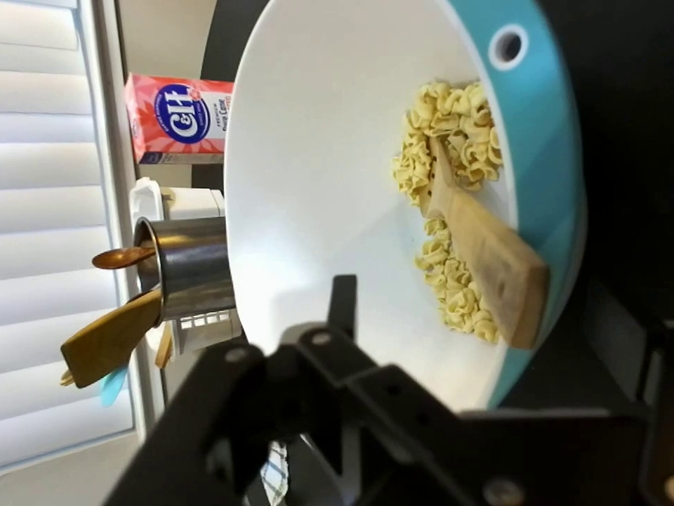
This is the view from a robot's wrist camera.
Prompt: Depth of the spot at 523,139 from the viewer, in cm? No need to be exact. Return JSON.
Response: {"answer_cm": 18}

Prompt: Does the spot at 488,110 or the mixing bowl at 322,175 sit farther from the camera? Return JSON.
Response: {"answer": "mixing bowl at 322,175"}

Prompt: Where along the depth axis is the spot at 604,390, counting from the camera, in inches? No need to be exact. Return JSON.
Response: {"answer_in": 13}

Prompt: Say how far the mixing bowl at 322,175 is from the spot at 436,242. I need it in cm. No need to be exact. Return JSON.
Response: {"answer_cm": 11}

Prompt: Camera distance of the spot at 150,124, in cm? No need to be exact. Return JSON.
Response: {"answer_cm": 61}

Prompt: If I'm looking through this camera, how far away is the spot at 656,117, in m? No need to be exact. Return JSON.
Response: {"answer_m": 0.28}

